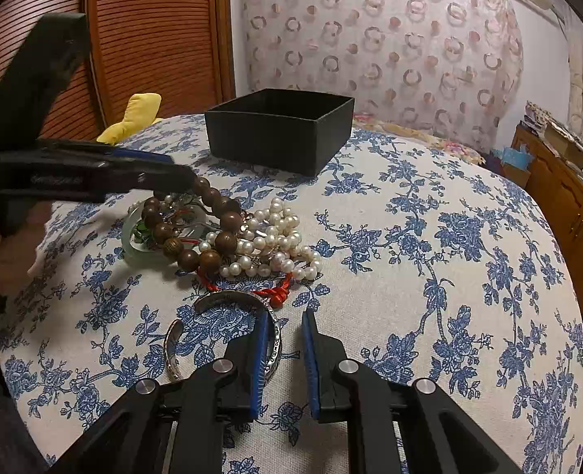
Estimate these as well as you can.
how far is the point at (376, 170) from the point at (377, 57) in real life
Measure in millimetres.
It's about 1918 millimeters.
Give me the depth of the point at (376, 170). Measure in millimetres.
The camera is 248 millimeters from the point at (376, 170).
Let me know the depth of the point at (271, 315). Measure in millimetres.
The camera is 117 millimeters from the point at (271, 315).
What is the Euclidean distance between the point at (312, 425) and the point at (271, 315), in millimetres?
That's roughly 57 millimeters.
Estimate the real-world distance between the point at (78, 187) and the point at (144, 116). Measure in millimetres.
I'd say 673 millimeters.
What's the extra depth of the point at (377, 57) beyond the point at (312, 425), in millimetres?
Just about 1417 millimeters.
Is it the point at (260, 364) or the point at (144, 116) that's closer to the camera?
Looks like the point at (260, 364).
